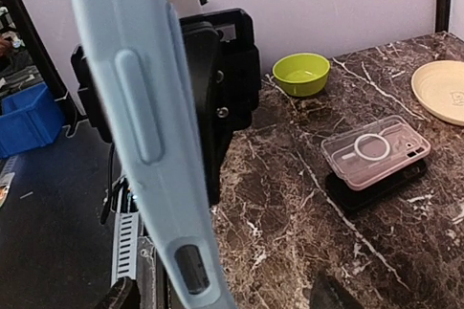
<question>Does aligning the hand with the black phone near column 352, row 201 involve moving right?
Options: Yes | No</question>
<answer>Yes</answer>
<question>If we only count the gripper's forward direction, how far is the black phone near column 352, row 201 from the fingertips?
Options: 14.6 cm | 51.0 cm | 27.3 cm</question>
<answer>27.3 cm</answer>
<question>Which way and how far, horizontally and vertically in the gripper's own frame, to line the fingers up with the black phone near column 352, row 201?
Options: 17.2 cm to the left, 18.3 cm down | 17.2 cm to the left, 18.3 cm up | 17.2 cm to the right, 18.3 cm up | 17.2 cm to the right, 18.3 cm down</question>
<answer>17.2 cm to the right, 18.3 cm down</answer>
